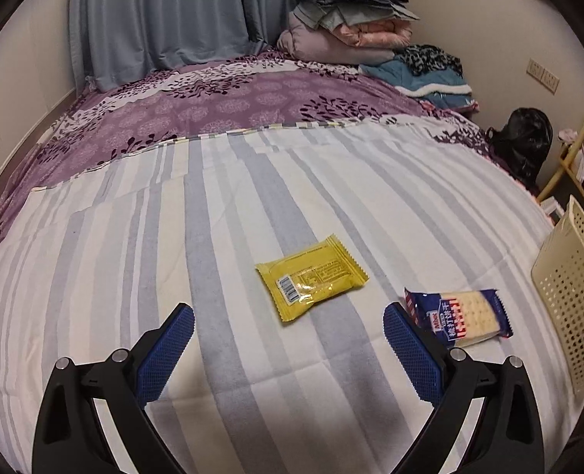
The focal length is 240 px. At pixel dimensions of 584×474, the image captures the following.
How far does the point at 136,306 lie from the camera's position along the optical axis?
0.163 m

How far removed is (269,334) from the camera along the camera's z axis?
16.0 centimetres

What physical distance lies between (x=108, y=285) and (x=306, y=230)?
202mm

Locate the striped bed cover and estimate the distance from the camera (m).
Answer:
(250, 371), 0.141 m

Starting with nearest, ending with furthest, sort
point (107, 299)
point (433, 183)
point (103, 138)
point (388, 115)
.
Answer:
point (107, 299), point (433, 183), point (103, 138), point (388, 115)

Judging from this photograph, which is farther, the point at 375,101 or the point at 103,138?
the point at 375,101

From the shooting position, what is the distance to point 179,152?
0.413 m

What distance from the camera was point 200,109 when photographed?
21.70 inches

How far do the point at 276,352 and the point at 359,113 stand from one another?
674 millimetres

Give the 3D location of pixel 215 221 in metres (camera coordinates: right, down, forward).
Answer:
(-0.077, -0.015, 0.231)

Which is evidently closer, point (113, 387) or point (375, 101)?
point (113, 387)

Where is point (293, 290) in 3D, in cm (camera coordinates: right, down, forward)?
(0.1, 3.9, 17.0)

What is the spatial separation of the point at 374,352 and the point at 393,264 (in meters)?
0.084

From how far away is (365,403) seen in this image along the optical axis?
12.9 cm

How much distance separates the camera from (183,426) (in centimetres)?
11.0

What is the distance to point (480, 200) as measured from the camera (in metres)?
0.282

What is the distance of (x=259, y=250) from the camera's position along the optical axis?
20.7cm

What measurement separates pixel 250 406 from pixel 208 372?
3.8 centimetres
